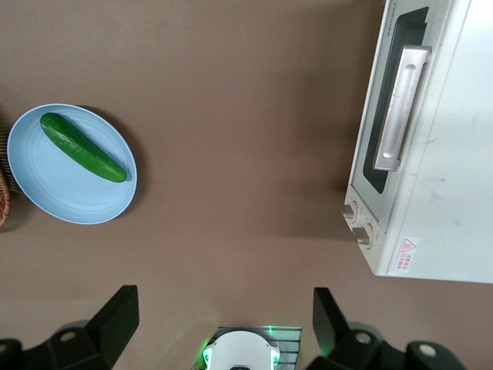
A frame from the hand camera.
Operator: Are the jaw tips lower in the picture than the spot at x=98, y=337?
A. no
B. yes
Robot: A. no
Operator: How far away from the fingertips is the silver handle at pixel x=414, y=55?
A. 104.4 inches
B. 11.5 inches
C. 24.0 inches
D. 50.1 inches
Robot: B. 11.5 inches
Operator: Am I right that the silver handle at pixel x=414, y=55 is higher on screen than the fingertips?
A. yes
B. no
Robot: A. yes
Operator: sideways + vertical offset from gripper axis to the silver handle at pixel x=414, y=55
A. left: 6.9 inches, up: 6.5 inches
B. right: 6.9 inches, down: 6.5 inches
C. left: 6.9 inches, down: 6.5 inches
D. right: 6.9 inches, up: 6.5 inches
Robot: D. right: 6.9 inches, up: 6.5 inches
